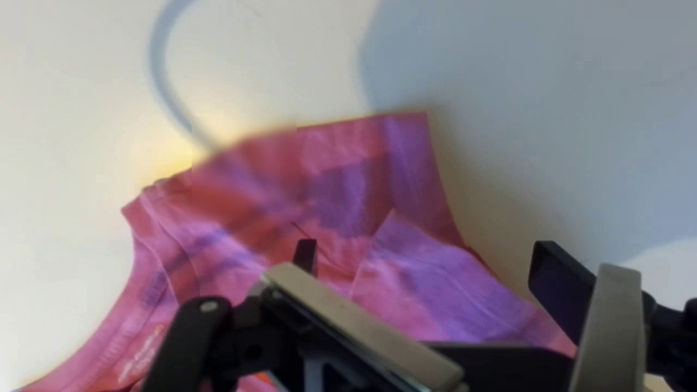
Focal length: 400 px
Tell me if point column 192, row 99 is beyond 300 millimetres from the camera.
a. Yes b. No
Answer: b
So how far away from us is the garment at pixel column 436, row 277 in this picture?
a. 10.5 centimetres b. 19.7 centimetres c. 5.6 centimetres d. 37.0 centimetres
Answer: b
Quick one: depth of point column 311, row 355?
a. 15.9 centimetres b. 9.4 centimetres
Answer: b
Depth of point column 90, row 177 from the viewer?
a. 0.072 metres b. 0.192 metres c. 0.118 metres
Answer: b
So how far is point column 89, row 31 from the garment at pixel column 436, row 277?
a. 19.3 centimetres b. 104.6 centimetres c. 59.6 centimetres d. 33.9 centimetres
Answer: a
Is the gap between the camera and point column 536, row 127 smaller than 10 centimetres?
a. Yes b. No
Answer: b
